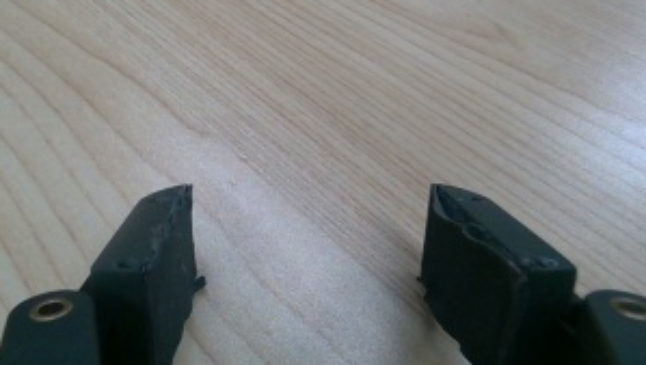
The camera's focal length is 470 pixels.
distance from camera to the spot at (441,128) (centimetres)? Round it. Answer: 14 cm
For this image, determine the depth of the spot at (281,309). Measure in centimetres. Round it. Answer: 10 cm
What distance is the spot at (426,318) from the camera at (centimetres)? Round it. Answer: 11 cm
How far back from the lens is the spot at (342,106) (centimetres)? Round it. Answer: 14 cm
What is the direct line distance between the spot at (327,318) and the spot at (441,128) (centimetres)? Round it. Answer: 6 cm
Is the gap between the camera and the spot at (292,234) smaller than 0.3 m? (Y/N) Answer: Y
